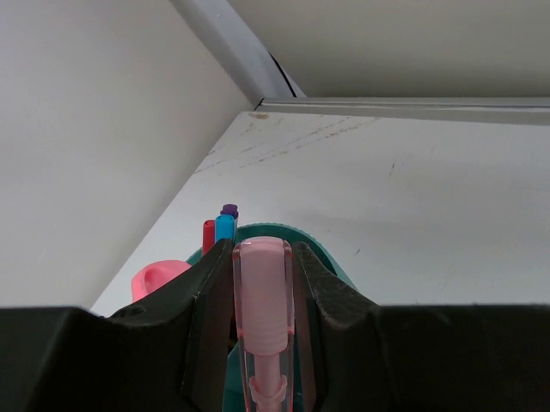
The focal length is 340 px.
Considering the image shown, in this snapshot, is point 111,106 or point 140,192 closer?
point 111,106

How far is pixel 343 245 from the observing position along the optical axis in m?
0.304

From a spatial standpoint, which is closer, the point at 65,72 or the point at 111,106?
the point at 65,72

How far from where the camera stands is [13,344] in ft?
0.104

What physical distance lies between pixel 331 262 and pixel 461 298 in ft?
0.358

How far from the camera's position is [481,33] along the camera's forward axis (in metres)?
0.309

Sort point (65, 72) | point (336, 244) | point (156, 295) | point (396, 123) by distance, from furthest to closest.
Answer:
point (65, 72)
point (396, 123)
point (336, 244)
point (156, 295)

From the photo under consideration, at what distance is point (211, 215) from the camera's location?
42.6cm

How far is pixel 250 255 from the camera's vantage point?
0.139 metres

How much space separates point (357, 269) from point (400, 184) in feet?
0.299

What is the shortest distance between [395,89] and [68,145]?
422mm

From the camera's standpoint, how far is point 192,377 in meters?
0.067

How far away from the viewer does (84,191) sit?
42.9 cm

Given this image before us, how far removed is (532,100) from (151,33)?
1.476 ft

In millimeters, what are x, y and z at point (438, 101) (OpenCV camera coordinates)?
(174, -118, 360)

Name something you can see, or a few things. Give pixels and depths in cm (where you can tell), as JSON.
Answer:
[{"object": "teal cup", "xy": [325, 259]}, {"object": "pink marker", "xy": [262, 296], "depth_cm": 13.9}]

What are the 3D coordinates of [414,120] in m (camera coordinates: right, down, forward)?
(0.142, -0.094, 0.346)

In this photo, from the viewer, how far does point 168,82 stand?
476mm
